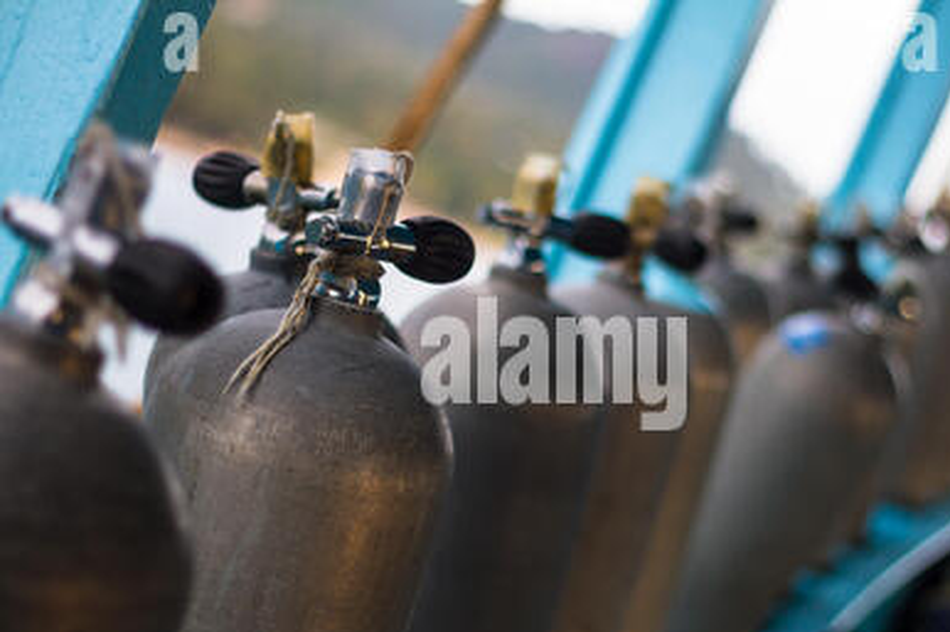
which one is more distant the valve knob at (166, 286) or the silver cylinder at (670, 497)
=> the silver cylinder
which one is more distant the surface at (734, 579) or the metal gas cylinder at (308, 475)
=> the surface at (734, 579)
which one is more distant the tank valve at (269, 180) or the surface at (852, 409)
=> the surface at (852, 409)
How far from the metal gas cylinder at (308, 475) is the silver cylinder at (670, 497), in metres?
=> approx. 0.829 m
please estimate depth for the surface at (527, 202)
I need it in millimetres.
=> approx. 1826 mm
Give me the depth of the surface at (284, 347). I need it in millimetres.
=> approx. 1470 mm
